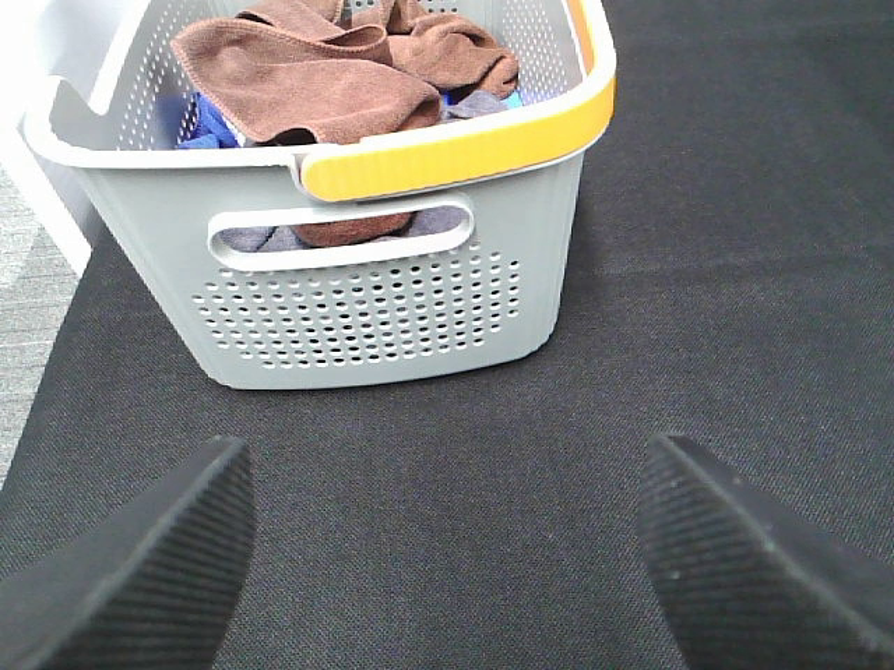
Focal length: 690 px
Operator: gripper has to go right for the grey perforated basket seen at (393, 299)? Reply YES or NO.
Robot: NO
Operator: sideways move needed to align with the reddish-brown towel seen at (314, 77)?
Robot: 7.8 cm to the left
Operator: Along the gripper frame's vertical axis, how far is the reddish-brown towel seen at (314, 77) from where the gripper points?
Robot: 5.1 cm up
Operator: What's the approach distance from the fingertips to the grey perforated basket seen at (393, 299)?
Robot: 23.5 cm
